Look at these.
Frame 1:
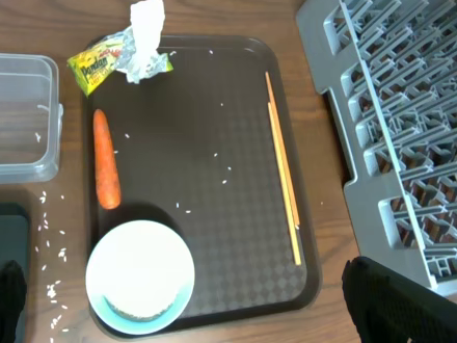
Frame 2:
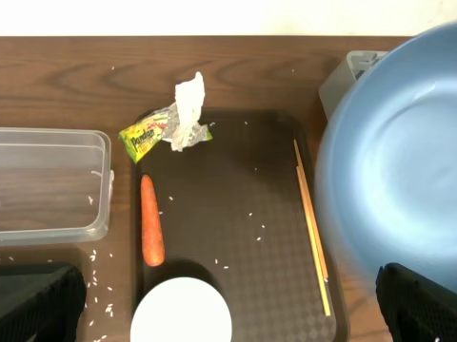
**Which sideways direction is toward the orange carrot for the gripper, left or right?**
left

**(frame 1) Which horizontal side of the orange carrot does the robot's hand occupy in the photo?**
right

